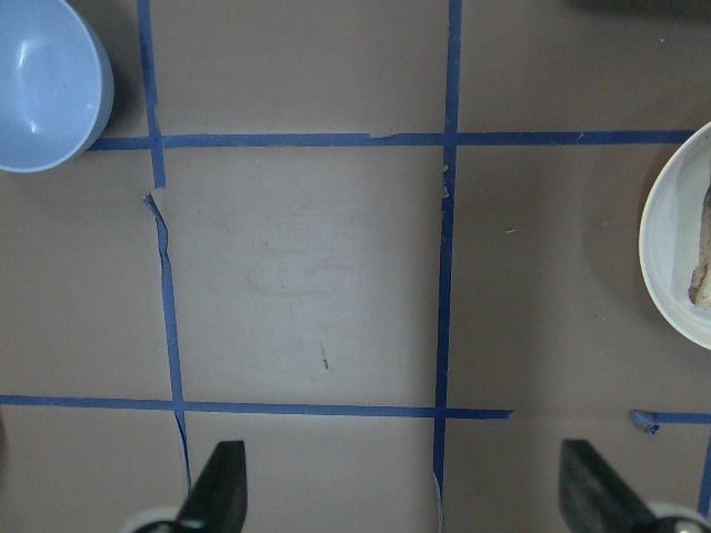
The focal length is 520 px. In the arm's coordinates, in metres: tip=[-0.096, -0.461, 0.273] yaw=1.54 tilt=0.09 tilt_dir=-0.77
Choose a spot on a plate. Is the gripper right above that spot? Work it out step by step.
Plate: pixel (667, 268)
Spot straight below the gripper: (395, 277)
Offset right in the picture ≈ 0.217 m
Offset up in the picture ≈ 0.008 m
Picture right, in the arm's axes = (cos(yaw), sin(yaw)) = (cos(1.54), sin(1.54)) = (0.031, 1.000)
Picture up, in the arm's axes = (-sin(yaw), cos(yaw)) = (-1.000, 0.031)
Move = offset right × picture right + offset up × picture up = 0.217 × (0.031, 1.000) + 0.008 × (-1.000, 0.031) = (-0.001, 0.217) m
Goal = tip + move = (-0.096, -0.461) + (-0.001, 0.217) = (-0.097, -0.244) m
Distance to move = √((-0.001)² + 0.217²) = 0.217 m
Lined up (within 0.02 m)? 0.217 ≥ 0.02, so no
